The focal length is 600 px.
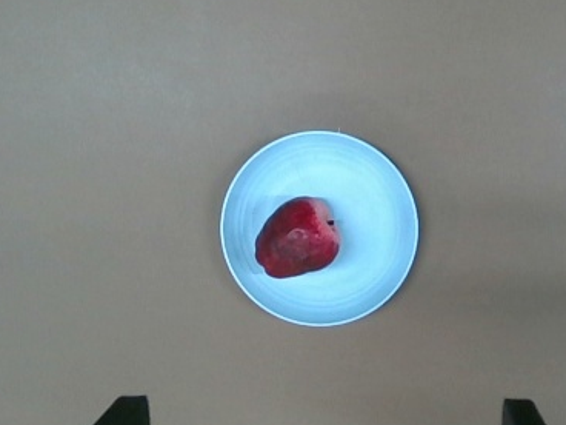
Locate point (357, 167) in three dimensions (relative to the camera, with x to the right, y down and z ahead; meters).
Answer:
(0.077, -0.046, 0.602)

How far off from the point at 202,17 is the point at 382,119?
20.8 centimetres

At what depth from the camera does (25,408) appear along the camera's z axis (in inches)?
27.31

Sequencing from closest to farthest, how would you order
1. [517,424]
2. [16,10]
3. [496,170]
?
[517,424]
[496,170]
[16,10]

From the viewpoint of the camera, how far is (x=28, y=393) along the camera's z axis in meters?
0.691

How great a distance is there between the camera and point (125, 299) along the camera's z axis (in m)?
0.662

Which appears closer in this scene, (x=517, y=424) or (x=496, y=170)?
(x=517, y=424)

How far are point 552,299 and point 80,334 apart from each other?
1.666 feet

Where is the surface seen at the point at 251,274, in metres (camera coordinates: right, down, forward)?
(-0.031, 0.064, 0.626)

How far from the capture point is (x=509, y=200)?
0.596 meters

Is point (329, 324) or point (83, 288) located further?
point (83, 288)

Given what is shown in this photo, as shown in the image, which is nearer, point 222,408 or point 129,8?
point 129,8

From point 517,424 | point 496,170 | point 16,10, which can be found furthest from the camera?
point 16,10

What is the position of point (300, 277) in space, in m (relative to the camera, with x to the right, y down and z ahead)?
(0.020, 0.068, 0.623)

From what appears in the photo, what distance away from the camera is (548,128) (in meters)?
0.582

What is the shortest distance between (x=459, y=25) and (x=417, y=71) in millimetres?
62

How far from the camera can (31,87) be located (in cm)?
64.4

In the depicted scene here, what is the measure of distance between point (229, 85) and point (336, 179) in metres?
0.144

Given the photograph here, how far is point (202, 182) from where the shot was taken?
635mm

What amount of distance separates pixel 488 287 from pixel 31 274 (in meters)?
0.485

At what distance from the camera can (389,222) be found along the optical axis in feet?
1.976

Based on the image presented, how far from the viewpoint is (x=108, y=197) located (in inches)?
25.57

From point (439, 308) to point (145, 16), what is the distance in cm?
42.6
